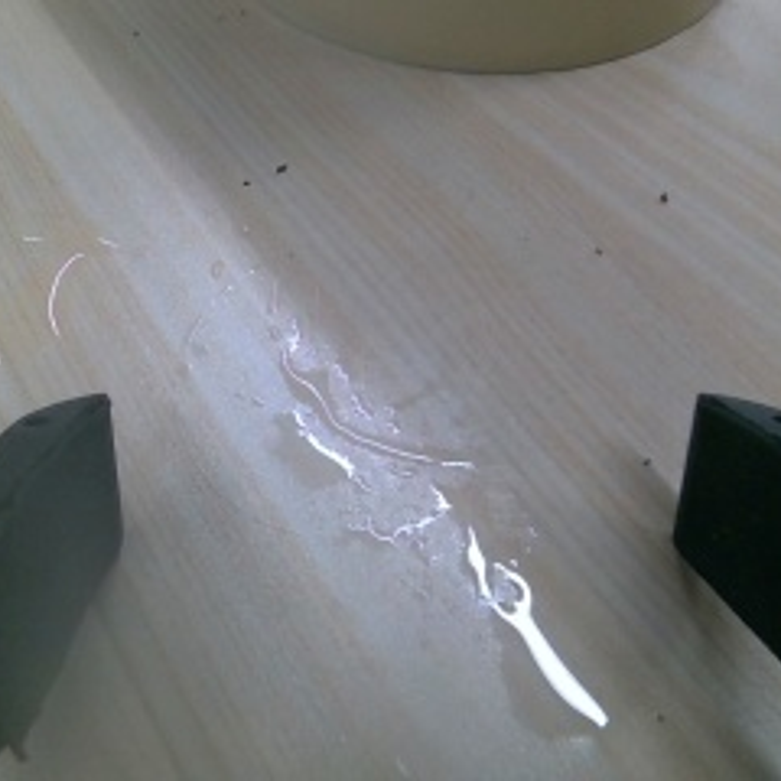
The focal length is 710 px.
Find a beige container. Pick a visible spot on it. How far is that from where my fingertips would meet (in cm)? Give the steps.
Where the fingertips would meet: pixel (389, 430), depth ≈ 11.2 cm
Beige container: pixel (496, 37), depth ≈ 14.4 cm
Ahead = object depth − fingertip depth = 14.4 − 11.2 = 3.2 cm
Right of the fingertips ≈ 2.4 cm
Down from the fingertips ≈ -7.8 cm
Total distance = √(ahead² + right² + down²) = √(3.2² + 2.4² + (-7.8)²) = 8.8 cm
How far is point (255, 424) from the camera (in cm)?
11.2
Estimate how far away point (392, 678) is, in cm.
9.3
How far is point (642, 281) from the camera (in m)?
0.12
